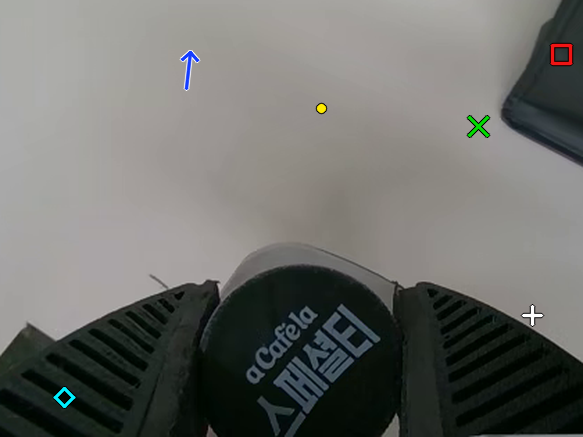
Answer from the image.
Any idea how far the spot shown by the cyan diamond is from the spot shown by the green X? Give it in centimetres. The distance from the spot shown by the cyan diamond to the spot shown by the green X is 30.3 cm.
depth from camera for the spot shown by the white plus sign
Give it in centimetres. The camera is separated from the spot shown by the white plus sign by 28.7 cm.
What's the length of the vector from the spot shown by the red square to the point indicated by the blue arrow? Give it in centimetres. Straight-line distance, the spot shown by the red square to the point indicated by the blue arrow: 22.3 cm.
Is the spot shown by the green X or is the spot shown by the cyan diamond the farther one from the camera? Between the spot shown by the green X and the spot shown by the cyan diamond, the greater distance from the camera belongs to the spot shown by the green X.
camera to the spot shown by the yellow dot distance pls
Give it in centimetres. The estimated depth of the spot shown by the yellow dot from the camera is 34.4 cm.
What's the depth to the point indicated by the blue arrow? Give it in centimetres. The point indicated by the blue arrow sits 36.5 cm from the camera.
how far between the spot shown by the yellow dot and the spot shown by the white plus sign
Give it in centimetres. The Euclidean distance from the spot shown by the yellow dot to the spot shown by the white plus sign measures 17.6 cm.
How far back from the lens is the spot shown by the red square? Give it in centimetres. The spot shown by the red square has a depth from the camera of 27.8 cm.
